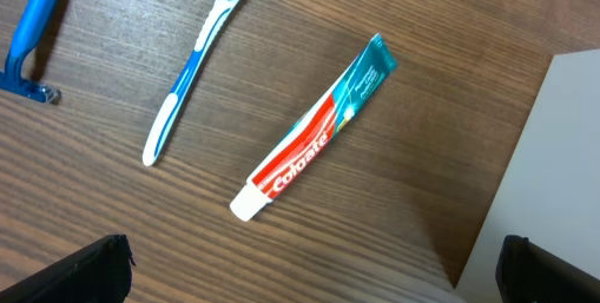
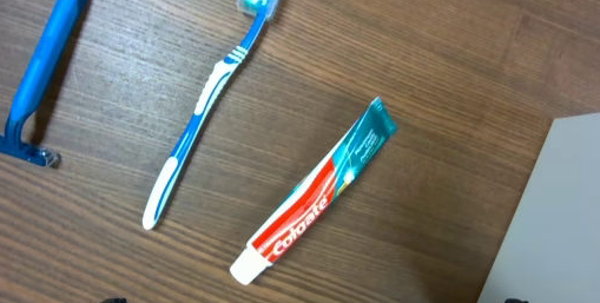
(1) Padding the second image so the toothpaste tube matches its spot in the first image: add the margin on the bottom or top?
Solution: bottom
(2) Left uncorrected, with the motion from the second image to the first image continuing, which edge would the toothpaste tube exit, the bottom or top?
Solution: top
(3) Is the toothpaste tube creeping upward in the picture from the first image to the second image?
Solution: no
